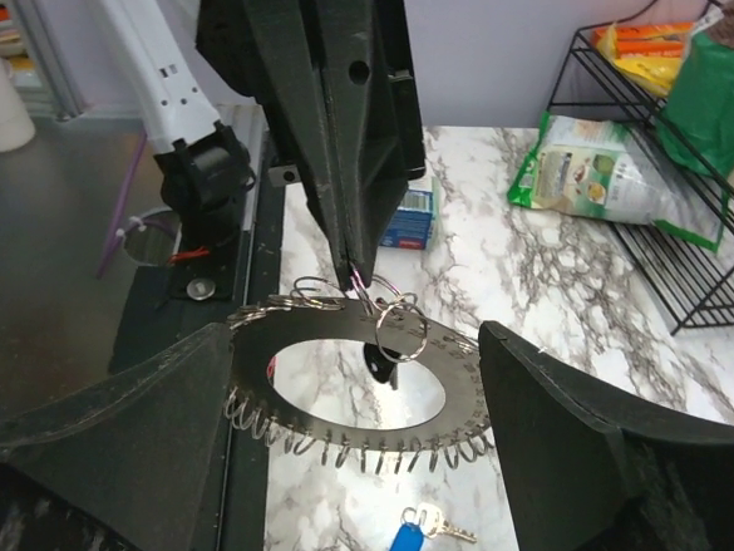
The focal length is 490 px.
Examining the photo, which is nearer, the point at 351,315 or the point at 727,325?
the point at 351,315

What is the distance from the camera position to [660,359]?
21.14 inches

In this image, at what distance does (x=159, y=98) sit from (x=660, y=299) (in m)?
0.598

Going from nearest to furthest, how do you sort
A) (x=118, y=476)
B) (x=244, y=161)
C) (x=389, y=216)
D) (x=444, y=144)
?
(x=118, y=476) < (x=389, y=216) < (x=244, y=161) < (x=444, y=144)

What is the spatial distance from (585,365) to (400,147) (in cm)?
40.1

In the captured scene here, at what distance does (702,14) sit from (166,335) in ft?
2.822

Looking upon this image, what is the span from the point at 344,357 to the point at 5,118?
22.33 inches

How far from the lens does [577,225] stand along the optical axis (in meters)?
0.666

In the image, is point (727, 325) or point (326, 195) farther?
point (727, 325)

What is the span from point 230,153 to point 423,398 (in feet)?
1.040

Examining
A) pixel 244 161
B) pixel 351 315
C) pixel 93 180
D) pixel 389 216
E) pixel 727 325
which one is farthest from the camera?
pixel 93 180

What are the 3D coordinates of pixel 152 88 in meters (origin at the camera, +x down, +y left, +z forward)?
(-0.174, 0.199, 0.454)

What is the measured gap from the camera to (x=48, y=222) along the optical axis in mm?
603

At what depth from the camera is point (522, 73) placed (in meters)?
0.763

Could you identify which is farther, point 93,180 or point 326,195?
point 93,180

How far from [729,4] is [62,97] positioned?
86.0 cm

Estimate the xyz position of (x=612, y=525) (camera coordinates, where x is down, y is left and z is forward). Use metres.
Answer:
(0.034, -0.034, 0.067)

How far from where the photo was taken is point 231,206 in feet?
1.874

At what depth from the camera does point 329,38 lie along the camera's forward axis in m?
0.185

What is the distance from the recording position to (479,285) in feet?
1.928

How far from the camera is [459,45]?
2.381ft

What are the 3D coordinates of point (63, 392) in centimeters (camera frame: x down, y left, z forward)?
(11.1, 28.8, 46.7)

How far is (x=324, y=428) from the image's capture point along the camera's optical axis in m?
0.243
